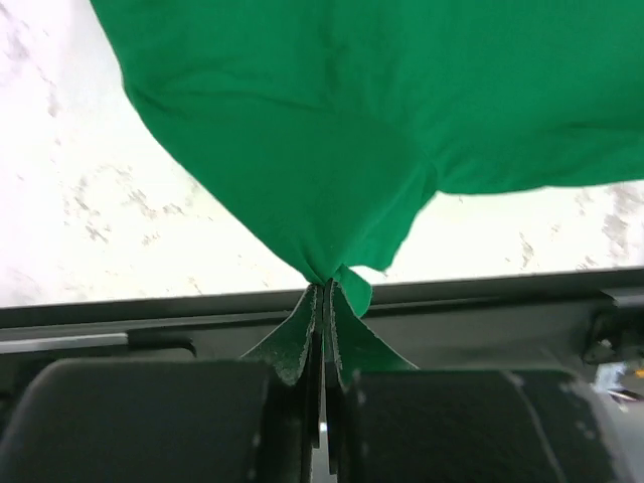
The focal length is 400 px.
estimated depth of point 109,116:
26.1 centimetres
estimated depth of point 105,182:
27.5 centimetres
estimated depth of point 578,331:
42.7 centimetres
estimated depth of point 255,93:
26.3 centimetres
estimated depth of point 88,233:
28.4 centimetres
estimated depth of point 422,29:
27.0 centimetres
